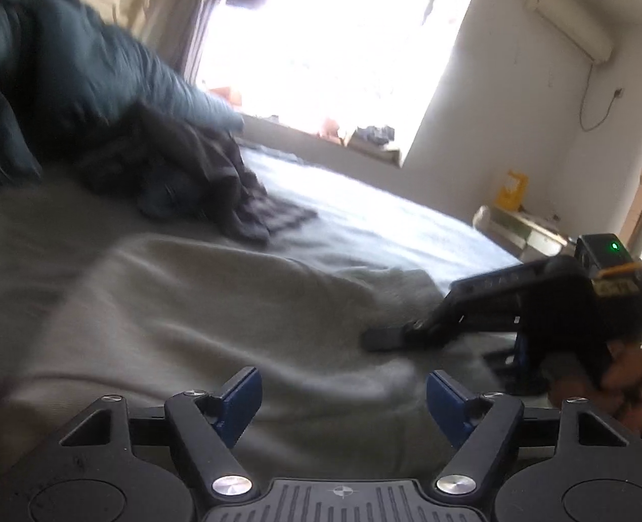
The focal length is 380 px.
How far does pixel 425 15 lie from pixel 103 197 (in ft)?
9.158

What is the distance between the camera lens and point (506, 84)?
7.105ft

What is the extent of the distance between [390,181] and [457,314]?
2251 mm

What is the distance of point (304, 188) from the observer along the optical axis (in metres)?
1.025

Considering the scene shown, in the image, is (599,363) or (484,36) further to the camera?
(484,36)

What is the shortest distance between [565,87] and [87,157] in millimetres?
2968

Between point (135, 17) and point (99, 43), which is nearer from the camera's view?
point (99, 43)

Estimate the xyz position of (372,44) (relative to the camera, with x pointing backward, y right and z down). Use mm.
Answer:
(-2485, 355, -1610)

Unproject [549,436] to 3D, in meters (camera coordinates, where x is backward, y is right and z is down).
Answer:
(-0.074, 0.056, 0.043)

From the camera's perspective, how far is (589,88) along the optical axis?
85.85 inches

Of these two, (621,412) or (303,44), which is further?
(303,44)

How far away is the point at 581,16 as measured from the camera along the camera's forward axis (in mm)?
1864

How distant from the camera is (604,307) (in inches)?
6.63

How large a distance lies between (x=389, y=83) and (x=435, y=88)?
0.595 meters

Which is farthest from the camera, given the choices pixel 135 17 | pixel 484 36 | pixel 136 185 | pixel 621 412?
pixel 484 36

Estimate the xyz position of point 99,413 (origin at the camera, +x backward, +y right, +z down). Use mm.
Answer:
(-80, -58, 38)

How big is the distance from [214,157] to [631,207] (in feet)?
7.496

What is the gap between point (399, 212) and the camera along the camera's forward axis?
126.1cm

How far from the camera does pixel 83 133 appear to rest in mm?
539

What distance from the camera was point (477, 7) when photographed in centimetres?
197.6

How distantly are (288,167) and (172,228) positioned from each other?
2.871 feet

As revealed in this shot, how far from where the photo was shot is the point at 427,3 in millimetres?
2316

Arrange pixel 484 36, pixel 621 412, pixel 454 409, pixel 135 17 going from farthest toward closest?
pixel 484 36 → pixel 135 17 → pixel 621 412 → pixel 454 409
